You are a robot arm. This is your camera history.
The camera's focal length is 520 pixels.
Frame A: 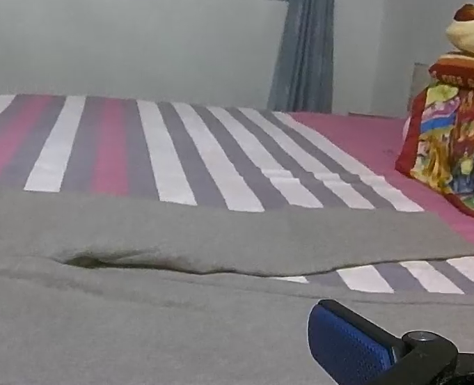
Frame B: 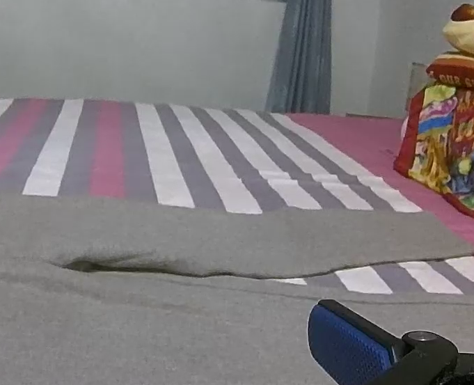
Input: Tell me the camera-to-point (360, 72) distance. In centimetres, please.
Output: 243.5 centimeters
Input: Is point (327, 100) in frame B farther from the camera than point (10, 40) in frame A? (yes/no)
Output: Yes
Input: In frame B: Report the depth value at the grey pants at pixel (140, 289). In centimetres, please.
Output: 51.2 centimeters
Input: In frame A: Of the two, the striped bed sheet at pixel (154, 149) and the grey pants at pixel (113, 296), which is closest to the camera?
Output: The grey pants
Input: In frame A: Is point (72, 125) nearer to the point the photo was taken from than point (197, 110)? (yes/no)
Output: Yes
